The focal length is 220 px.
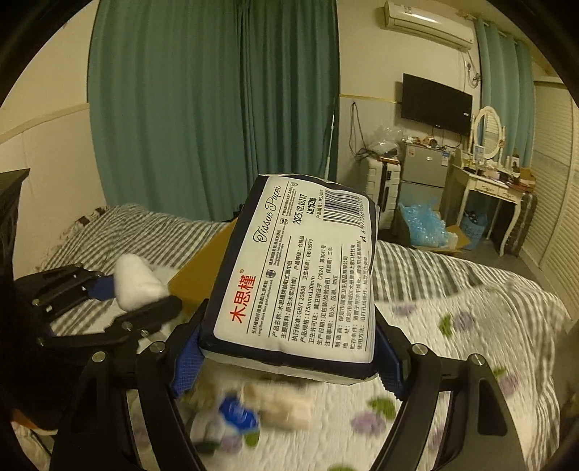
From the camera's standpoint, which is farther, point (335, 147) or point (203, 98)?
point (335, 147)

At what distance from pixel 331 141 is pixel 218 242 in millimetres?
1858

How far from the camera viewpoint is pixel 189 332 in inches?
3.10

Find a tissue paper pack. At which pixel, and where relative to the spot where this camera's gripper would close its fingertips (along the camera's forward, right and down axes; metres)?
(300, 275), offset (-0.034, 0.004, -0.022)

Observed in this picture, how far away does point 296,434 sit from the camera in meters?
0.19

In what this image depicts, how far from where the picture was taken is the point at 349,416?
206 millimetres

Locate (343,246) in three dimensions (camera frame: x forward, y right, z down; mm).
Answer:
(105, 27, 2)

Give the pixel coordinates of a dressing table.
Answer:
(489, 181)

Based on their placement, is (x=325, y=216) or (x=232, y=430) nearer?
(x=325, y=216)

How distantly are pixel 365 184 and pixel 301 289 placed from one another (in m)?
1.68

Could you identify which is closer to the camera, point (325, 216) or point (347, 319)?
point (347, 319)

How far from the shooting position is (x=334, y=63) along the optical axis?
147.6 cm

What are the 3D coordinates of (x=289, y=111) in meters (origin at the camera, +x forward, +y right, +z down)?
(1.817, 0.003, -1.227)

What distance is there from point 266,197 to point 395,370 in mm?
105

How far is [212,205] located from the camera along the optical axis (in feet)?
5.50

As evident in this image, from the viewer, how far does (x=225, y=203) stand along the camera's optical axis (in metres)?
1.87

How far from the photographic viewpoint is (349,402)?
223mm

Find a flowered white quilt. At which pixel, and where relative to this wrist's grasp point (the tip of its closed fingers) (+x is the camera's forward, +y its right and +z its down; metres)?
[445, 302], offset (0.180, 0.272, 0.067)

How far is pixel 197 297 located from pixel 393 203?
1671mm

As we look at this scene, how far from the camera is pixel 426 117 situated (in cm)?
142.1
